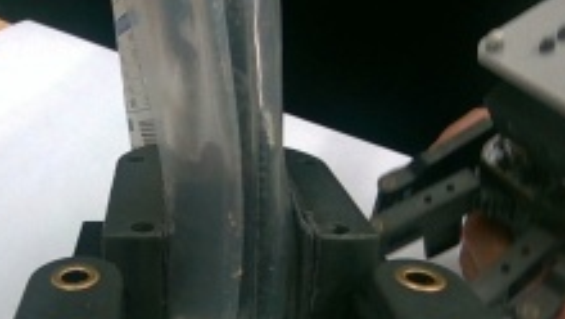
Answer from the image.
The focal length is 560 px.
Camera distance of point 445,150? Report lengths in centimetres. around 26.3 cm
In this picture, how far from the camera is point 347,276? Report lengths in centimetres. around 8.7 cm
Taking 10 cm as the threshold, is point 232,171 beyond it from the camera? (yes/no) no
